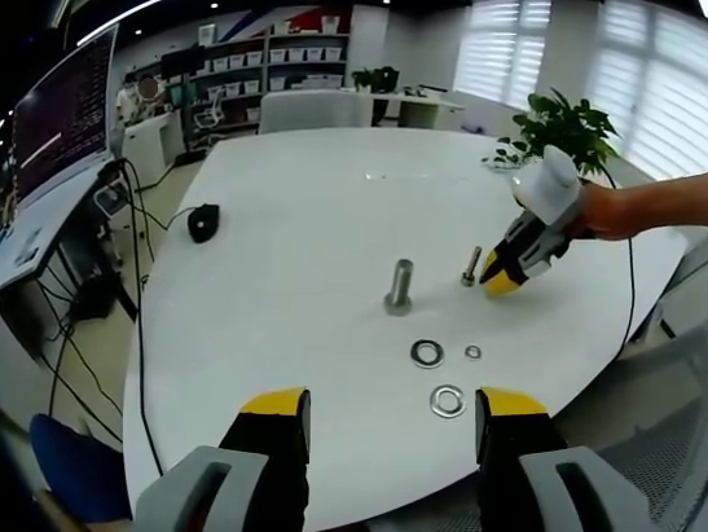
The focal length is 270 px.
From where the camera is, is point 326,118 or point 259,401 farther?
point 326,118

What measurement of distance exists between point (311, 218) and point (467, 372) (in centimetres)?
35.5

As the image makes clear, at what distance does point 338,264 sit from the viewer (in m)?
0.385

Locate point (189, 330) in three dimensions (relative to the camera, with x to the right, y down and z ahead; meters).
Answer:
(-0.202, 0.076, 0.285)

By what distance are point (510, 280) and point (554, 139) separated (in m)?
0.772

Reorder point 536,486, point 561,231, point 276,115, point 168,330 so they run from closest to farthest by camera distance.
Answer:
point 536,486 → point 561,231 → point 168,330 → point 276,115

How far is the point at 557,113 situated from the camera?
66.9 cm

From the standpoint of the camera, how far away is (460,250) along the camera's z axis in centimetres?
42.2

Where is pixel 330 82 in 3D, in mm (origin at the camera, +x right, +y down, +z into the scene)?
(-429, -2786, 3490)

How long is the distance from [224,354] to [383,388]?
174 mm

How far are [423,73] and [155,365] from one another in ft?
15.901

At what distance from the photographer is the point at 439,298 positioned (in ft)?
1.114

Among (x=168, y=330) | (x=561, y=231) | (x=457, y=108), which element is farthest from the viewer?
(x=457, y=108)

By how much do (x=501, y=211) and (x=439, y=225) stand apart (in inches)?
7.80

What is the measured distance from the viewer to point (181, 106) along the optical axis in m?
2.391

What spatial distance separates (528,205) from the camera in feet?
0.788

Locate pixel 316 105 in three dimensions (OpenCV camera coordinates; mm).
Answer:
(-172, -667, 999)

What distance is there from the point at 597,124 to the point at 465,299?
0.894 metres

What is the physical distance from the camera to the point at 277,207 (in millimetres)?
508

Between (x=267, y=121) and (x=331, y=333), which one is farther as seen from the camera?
(x=267, y=121)

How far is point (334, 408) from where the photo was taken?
0.753 ft

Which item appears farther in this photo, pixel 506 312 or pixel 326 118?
pixel 326 118

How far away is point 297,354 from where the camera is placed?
0.897ft
